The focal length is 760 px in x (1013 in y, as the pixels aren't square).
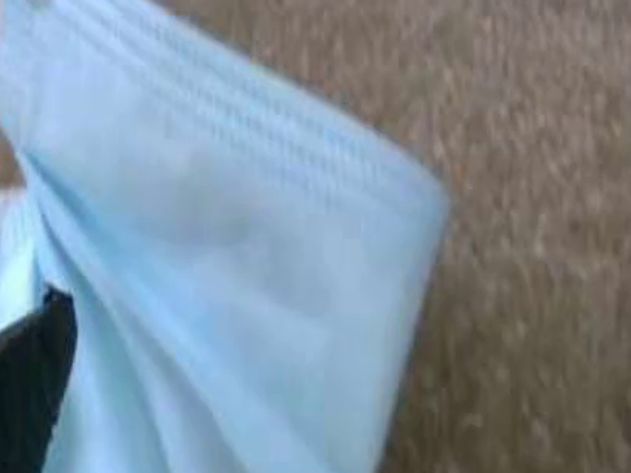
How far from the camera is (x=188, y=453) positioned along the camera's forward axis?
12.1cm

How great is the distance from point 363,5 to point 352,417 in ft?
0.331

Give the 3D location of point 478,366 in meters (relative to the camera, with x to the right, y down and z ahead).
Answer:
(0.031, 0.019, 0.142)

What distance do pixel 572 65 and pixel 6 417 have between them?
0.140 m

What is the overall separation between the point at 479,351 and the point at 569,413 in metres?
0.019

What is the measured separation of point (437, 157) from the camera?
0.169 metres

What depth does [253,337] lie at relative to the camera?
0.421ft

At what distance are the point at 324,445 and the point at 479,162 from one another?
0.070 metres

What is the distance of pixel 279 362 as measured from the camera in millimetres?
126

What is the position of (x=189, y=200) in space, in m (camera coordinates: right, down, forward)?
(-0.022, -0.005, 0.135)

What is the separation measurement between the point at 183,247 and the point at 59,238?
27 mm

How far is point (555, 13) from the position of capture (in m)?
0.192

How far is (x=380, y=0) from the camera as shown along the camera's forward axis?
7.80 inches

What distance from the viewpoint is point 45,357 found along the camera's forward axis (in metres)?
0.114

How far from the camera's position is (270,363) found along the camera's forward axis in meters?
0.126

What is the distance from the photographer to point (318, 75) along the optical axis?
185 millimetres

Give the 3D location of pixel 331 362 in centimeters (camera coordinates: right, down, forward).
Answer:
(0.3, 1.6, 12.5)

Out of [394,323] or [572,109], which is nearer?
[394,323]

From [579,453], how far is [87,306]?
0.091 m
